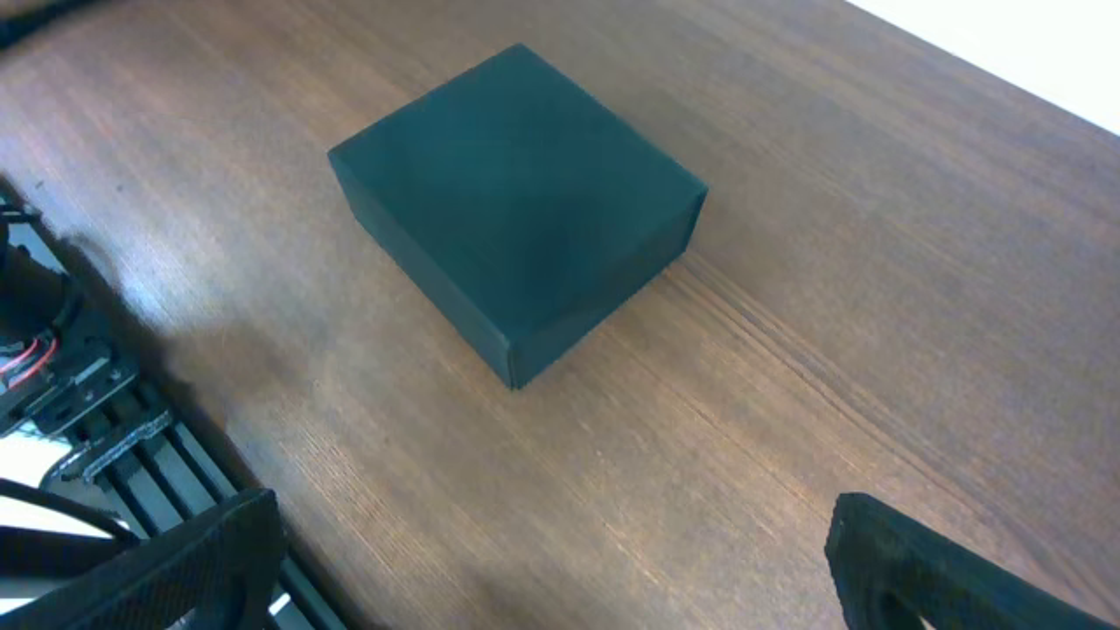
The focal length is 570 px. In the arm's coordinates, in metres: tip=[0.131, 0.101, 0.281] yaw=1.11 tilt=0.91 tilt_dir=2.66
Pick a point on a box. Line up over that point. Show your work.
Box: at (527, 207)
Going straight down, the gripper lands at: (546, 584)
Error right in the image ≈ -0.016 m
Error up in the image ≈ 0.229 m
Image right, in the arm's axes = (cos(yaw), sin(yaw)) = (cos(1.11), sin(1.11)) = (0.445, 0.896)
Image up, in the arm's axes = (-sin(yaw), cos(yaw)) = (-0.896, 0.445)
Move = error right × image right + error up × image up = -0.016 × (0.445, 0.896) + 0.229 × (-0.896, 0.445) = (-0.212, 0.088) m
New position = tip + move = (0.131, 0.101) + (-0.212, 0.088) = (-0.081, 0.189) m
Distance to move = √((-0.212)² + 0.088²) = 0.230 m
Lined up before the move (within 0.02 m)? 0.230 ≥ 0.02, so no
